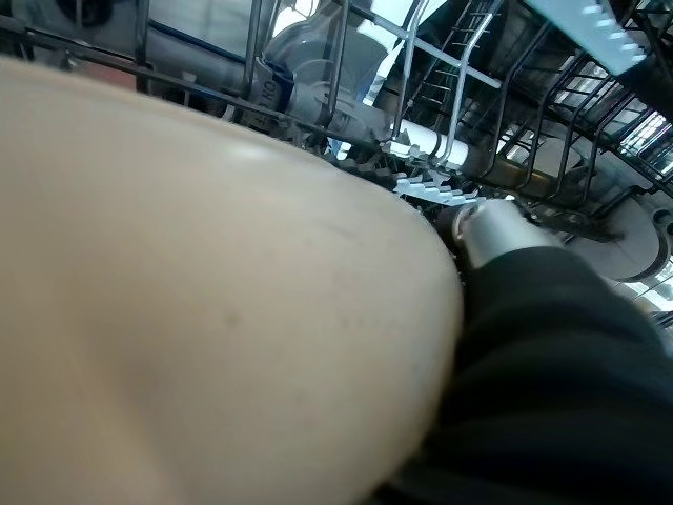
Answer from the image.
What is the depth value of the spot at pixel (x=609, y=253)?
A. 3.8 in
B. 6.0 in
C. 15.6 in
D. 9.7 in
D. 9.7 in
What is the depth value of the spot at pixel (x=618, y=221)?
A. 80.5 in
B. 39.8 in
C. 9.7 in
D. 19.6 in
C. 9.7 in
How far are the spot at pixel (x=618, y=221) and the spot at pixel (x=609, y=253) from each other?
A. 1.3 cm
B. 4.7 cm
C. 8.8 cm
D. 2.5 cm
D. 2.5 cm
